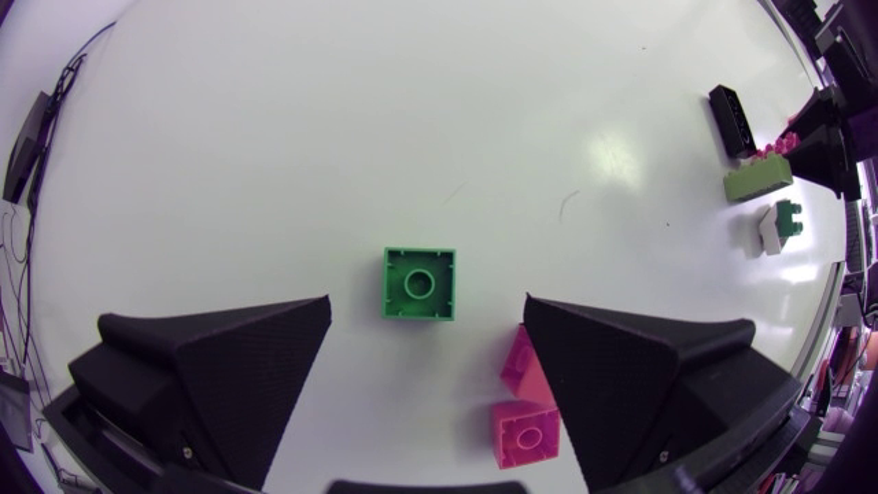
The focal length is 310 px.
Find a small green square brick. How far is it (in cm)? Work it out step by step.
Position in the image: (419, 268)
Opposite edges: (383, 282), (453, 285)
Size in the image = √((453 - 383)² + (285 - 282)²) = 70 px
Physical size ≈ 3.1 cm
Distance = focal length · physical size / size in the image = 310 · 3.1 / 70 = 13.7 cm
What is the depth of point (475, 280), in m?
0.15
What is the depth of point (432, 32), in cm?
18.5
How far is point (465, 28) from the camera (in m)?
0.19
